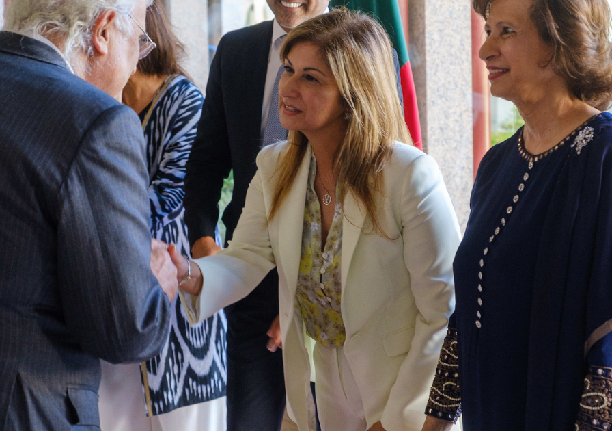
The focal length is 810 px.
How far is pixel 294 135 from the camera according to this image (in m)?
2.21

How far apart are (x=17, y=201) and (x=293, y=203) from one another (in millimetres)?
869

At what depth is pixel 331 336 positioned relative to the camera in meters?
2.06

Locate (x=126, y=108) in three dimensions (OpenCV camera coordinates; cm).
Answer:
(-32, -19, 145)

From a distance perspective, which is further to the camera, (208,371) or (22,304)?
(208,371)

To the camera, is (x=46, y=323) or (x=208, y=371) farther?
(x=208, y=371)

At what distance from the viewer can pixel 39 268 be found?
1.41 metres

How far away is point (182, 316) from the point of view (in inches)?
107

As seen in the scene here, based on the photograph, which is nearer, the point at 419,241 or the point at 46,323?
the point at 46,323

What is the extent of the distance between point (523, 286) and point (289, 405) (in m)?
0.86

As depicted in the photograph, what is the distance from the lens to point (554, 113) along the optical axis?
1.63 metres

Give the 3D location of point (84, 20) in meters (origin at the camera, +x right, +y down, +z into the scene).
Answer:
(-0.43, -0.38, 1.56)

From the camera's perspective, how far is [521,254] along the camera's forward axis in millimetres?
1584

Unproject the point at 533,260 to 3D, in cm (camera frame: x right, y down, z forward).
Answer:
(44, 9, 157)

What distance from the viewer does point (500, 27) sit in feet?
5.51

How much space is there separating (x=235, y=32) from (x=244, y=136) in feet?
1.23

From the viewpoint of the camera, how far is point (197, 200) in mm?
2689

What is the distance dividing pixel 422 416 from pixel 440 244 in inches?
16.0

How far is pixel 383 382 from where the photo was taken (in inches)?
77.8

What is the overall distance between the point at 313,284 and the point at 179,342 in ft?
2.61

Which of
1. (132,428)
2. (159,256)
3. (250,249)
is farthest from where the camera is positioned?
(132,428)

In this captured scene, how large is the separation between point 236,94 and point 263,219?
55 centimetres

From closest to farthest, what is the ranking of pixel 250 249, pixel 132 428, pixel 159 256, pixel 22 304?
pixel 22 304 → pixel 159 256 → pixel 250 249 → pixel 132 428
